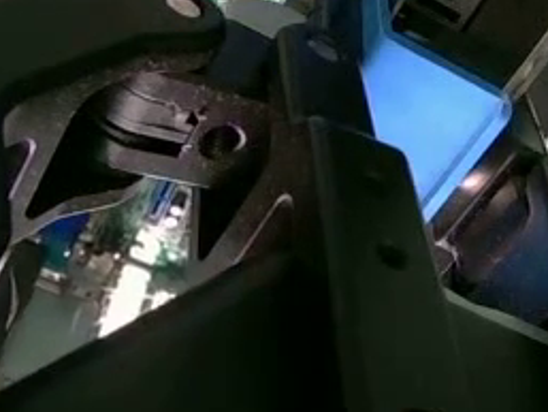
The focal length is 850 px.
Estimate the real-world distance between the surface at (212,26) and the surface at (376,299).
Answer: Approximately 47 millimeters.
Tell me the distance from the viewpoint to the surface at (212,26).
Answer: Approximately 108 millimeters.
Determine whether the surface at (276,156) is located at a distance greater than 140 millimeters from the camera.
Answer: No.
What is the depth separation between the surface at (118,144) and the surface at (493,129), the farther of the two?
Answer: Approximately 26 millimeters.
